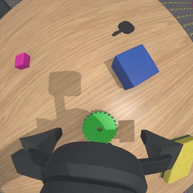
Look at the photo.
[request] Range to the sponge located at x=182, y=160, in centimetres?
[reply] It's 11.5 centimetres away.
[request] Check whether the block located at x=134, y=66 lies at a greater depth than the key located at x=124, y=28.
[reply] Nope.
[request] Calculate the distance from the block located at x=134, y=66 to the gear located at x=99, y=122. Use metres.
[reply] Around 0.082 metres, point to point.
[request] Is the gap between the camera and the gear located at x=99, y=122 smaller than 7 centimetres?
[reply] Nope.
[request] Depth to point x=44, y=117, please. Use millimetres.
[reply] About 152 millimetres from the camera.
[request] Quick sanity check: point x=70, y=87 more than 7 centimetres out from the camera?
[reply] Yep.
